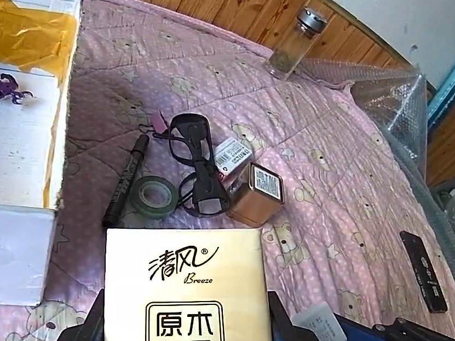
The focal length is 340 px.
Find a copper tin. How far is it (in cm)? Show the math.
Location: (255, 195)
Edge pixels: (238, 186), (278, 211)
Apparent span = √((278 − 238)² + (211 − 186)²) = 47 px
Physical span ≈ 5.3 cm
Depth = focal length × physical span ÷ apparent span = 340 × 5.3 ÷ 47 = 38.3 cm
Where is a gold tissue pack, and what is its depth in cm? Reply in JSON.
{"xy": [185, 333], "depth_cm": 9.3}
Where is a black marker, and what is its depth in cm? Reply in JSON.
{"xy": [128, 179], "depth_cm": 33.0}
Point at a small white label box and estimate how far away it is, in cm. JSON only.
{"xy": [232, 156], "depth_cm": 42.1}
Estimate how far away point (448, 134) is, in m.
1.17
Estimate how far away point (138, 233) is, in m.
0.11
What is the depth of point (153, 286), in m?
0.10
